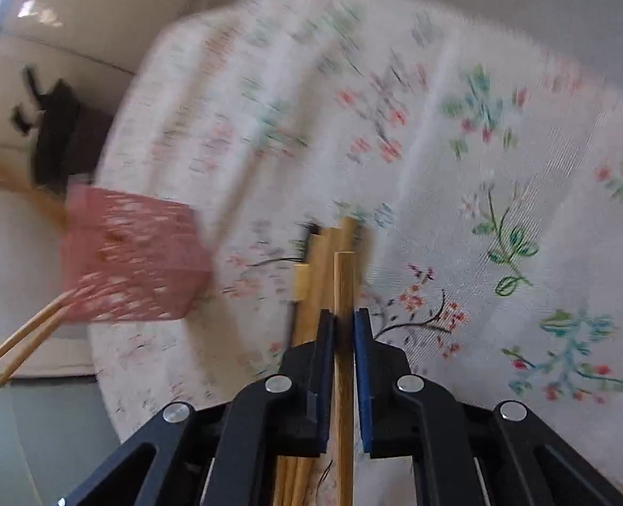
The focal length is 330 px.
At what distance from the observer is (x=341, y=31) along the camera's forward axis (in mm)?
166

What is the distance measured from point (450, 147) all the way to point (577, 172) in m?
0.056

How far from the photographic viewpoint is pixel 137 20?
0.783 m

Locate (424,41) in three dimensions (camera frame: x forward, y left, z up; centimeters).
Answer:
(13.4, -5.5, 10.7)

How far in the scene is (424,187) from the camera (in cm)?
13.4

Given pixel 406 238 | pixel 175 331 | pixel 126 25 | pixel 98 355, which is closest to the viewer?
pixel 406 238

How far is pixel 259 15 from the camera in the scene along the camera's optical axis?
23.2 cm

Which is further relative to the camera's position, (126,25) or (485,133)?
(126,25)

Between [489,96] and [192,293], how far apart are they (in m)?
0.222

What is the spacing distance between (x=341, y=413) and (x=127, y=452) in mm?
89

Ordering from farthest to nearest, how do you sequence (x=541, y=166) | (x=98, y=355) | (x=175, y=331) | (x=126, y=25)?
(x=126, y=25) → (x=98, y=355) → (x=175, y=331) → (x=541, y=166)

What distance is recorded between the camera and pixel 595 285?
3.41 inches

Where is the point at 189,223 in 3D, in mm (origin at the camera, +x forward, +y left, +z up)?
(241, 94, 22)

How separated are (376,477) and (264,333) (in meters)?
0.103

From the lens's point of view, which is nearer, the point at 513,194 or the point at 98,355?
the point at 513,194

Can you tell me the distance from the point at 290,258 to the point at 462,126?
0.362 ft

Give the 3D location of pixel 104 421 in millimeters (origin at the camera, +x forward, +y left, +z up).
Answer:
(445, 378, -301)

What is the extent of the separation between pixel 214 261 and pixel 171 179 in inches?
4.40

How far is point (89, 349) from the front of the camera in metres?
0.518

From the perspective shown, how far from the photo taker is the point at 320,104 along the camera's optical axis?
173 mm

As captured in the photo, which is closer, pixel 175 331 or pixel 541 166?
pixel 541 166

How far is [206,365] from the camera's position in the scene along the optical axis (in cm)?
22.7

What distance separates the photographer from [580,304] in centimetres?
9.0
